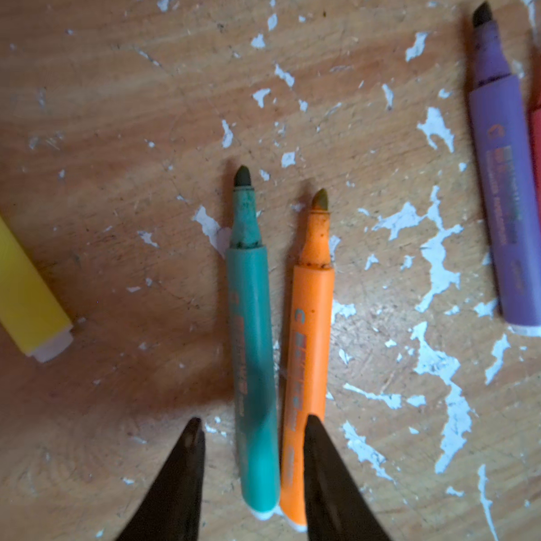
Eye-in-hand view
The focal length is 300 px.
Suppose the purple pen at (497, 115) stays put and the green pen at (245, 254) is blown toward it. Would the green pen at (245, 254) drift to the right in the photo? yes
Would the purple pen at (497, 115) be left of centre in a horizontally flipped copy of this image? yes
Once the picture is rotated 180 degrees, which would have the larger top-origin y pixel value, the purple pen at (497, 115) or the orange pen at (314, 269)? the purple pen
